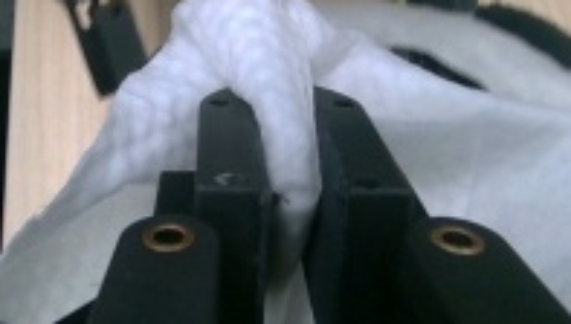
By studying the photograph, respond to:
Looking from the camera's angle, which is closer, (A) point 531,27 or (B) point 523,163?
(B) point 523,163

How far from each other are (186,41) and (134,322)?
0.073 metres

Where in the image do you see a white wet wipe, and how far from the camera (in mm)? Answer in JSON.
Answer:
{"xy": [468, 163], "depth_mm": 116}

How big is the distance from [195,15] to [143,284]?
0.226ft

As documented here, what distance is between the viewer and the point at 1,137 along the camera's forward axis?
356mm

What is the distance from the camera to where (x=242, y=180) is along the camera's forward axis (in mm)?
77

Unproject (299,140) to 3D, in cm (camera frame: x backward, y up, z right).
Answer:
(-9.2, 0.3, 0.2)

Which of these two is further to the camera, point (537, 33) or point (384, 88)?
point (537, 33)

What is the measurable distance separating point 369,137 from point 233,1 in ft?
0.132

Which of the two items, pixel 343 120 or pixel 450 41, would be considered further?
pixel 450 41

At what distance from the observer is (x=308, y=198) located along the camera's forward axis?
3.48 inches

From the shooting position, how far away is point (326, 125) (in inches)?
3.63

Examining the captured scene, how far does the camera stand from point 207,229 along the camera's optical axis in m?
0.071

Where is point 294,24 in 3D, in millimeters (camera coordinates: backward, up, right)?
(-118, 26, 1)

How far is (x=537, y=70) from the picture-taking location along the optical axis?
16.1cm

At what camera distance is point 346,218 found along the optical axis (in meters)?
0.076

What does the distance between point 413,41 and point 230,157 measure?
0.092 meters

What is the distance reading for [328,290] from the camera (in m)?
0.082
